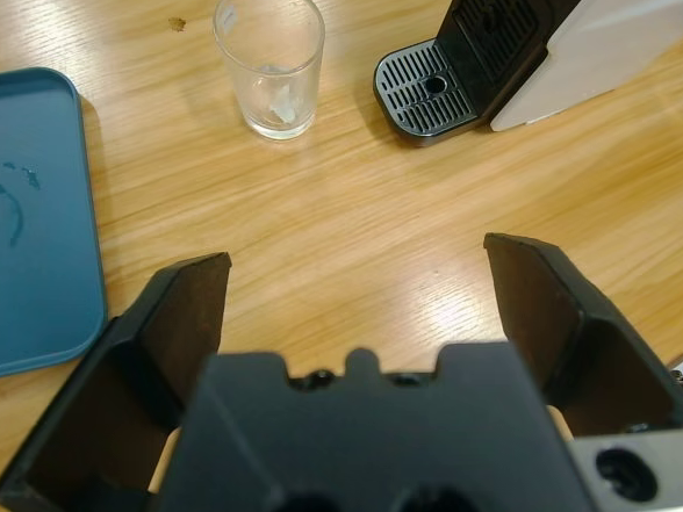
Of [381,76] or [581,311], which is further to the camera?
[381,76]

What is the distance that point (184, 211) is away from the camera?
289mm

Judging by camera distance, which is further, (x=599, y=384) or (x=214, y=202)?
(x=214, y=202)

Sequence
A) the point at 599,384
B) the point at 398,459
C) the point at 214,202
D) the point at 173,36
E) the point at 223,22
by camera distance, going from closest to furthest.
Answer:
the point at 398,459, the point at 599,384, the point at 223,22, the point at 214,202, the point at 173,36

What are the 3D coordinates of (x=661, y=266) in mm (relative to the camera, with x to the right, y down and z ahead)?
(317, 10, 328)

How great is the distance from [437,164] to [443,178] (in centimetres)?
1.4

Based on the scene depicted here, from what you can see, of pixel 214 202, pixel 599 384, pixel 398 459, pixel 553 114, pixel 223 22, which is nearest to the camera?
pixel 398 459

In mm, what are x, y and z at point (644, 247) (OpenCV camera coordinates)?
(299, -8, 330)

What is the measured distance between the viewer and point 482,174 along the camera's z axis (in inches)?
12.86

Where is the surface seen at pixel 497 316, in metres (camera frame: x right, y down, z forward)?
(0.139, 0.054, 0.299)

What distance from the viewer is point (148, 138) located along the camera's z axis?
29.8cm

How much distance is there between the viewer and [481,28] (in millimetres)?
268

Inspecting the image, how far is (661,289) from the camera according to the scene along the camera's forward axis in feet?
1.059

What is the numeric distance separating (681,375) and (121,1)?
608 mm

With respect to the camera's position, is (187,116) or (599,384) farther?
(187,116)

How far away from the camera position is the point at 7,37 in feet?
0.993

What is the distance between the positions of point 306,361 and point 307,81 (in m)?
0.208

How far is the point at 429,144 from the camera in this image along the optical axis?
1.043 ft

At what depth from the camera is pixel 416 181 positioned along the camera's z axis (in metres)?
0.318

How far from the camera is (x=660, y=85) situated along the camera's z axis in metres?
0.376

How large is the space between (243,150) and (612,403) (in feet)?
0.988

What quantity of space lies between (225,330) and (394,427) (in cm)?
25.1

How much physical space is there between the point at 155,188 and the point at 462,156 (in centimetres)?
27.2
